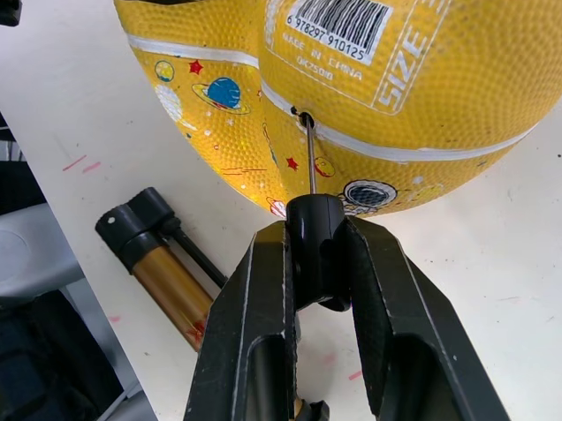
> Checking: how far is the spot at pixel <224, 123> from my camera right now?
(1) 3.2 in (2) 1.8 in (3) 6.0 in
3
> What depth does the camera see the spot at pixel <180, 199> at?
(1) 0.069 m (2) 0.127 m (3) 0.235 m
3
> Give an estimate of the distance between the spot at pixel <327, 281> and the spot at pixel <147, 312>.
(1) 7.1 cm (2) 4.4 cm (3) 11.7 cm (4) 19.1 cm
4
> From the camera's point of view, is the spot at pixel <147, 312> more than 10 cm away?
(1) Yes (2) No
1
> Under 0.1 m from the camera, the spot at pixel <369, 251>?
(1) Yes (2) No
1
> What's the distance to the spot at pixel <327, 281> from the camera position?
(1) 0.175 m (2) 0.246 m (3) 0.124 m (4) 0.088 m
4
